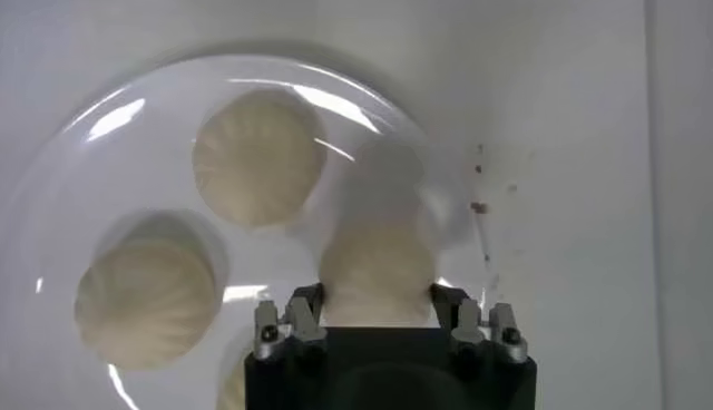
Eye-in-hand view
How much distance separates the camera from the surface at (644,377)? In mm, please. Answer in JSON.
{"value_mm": 282}
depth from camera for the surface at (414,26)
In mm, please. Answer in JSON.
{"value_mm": 253}
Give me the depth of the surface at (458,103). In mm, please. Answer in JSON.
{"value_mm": 259}
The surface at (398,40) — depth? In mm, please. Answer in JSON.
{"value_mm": 251}
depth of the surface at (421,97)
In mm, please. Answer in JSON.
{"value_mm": 255}
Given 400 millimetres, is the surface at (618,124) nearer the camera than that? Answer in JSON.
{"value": true}
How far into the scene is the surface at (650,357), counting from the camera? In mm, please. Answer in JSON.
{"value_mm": 283}
